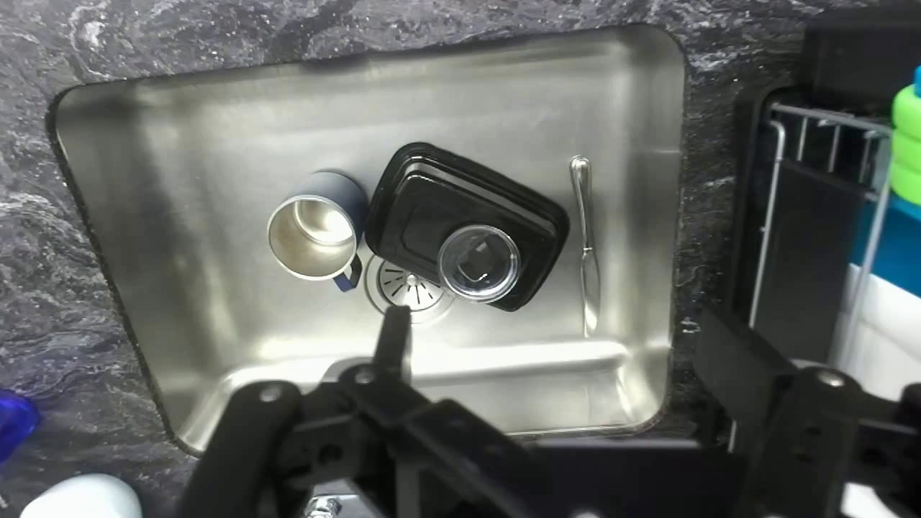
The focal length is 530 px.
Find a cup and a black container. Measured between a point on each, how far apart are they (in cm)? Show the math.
Cup: at (347, 193), depth ≈ 54.5 cm
Black container: at (460, 209), depth ≈ 55.5 cm
Offset in the image plane ≈ 11.8 cm
Depth offset = 55.5 - 54.5 = 1.0 cm
Straight-line distance = sqrt(offset in the image plane^2 + depth offset^2) = sqrt(11.8^2 + 1.0^2) = 11.8 cm
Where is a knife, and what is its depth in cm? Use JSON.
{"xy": [586, 245], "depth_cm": 61.9}
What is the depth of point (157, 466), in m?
0.609
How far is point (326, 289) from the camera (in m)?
0.653
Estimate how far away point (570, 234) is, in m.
0.616
